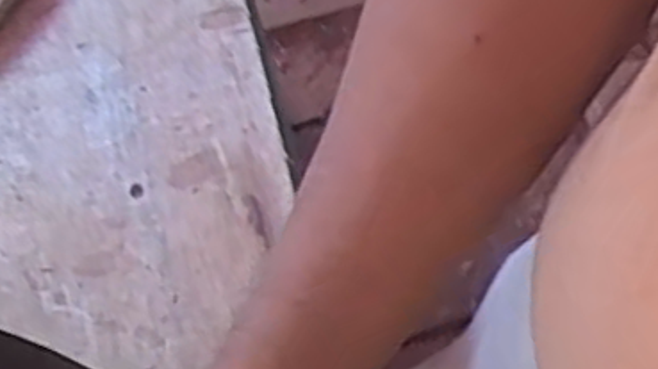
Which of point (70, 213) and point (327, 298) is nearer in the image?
point (327, 298)

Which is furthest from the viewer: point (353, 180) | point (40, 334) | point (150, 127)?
point (150, 127)

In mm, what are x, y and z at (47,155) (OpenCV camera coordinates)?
(-152, -15, 556)

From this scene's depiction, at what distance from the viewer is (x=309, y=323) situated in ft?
1.078

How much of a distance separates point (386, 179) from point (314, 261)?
0.119ft

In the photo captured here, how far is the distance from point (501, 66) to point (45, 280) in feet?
0.984

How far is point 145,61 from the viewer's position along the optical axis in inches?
23.02

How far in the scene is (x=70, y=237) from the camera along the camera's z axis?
0.535 m

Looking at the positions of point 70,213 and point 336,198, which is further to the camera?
point 70,213

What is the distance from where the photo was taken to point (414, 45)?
31.4 cm

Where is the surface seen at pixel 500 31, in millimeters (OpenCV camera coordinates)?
(50, -45, 307)

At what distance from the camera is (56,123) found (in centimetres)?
56.3

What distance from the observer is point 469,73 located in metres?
0.310

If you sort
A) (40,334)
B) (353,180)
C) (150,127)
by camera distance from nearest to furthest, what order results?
(353,180) < (40,334) < (150,127)

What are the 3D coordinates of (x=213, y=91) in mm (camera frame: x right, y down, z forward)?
(-65, -52, 577)

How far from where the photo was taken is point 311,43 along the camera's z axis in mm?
1409

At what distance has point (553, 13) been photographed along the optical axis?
0.308m

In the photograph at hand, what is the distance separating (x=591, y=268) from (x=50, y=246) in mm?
339

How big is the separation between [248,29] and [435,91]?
0.308 metres

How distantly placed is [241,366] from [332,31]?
1.116 m

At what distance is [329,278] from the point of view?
32.8 cm

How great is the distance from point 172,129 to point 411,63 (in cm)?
27.7

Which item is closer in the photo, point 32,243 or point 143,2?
point 32,243
